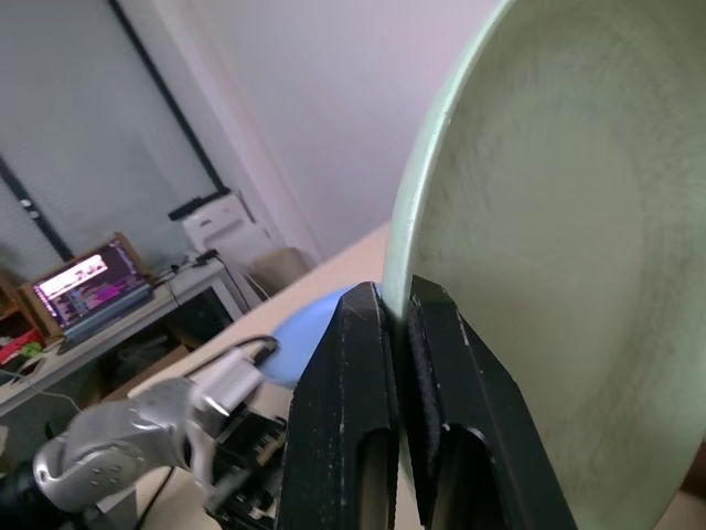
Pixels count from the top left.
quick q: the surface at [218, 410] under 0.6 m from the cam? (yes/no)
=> Yes
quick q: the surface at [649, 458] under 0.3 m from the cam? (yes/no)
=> Yes
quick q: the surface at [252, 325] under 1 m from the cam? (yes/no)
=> Yes
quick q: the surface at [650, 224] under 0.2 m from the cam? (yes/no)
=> Yes
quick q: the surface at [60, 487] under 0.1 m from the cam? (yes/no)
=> No
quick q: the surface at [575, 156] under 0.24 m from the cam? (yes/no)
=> Yes
